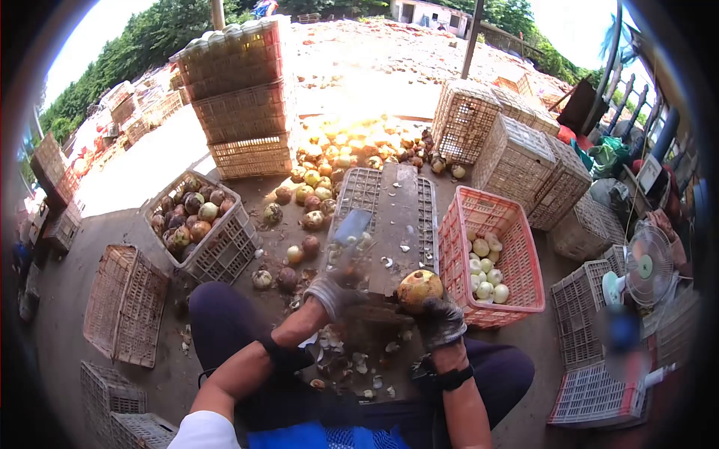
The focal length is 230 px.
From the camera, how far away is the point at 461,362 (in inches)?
12.51

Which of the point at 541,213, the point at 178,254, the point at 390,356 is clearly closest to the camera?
the point at 178,254

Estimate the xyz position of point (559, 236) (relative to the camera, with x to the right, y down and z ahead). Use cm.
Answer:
(123.0, -0.3, 100.2)

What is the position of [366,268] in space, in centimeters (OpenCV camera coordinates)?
(2.3, 8.8, 62.8)

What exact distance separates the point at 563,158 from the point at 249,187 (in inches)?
64.29

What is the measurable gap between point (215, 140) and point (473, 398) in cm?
137.2

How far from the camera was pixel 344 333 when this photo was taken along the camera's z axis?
769 mm

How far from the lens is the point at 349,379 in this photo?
0.691 m

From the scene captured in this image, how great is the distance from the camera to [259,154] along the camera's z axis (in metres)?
1.075

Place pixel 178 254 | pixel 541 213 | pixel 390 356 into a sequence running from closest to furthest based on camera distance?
pixel 178 254
pixel 390 356
pixel 541 213

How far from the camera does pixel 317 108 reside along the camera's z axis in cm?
161.7

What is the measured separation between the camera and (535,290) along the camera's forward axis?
2.090 feet

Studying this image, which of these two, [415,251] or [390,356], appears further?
[390,356]

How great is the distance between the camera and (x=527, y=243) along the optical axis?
0.732m

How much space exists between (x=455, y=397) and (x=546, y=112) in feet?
5.812

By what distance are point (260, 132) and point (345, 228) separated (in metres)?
0.692

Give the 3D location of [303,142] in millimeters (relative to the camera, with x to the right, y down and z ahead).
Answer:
(-306, -532, 1199)

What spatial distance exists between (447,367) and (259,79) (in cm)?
111.5

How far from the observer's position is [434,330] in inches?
13.18

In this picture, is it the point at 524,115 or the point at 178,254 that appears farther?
the point at 524,115

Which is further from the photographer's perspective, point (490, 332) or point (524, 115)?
point (524, 115)

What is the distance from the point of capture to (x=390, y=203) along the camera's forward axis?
748 mm

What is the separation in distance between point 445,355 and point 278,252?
2.585 ft
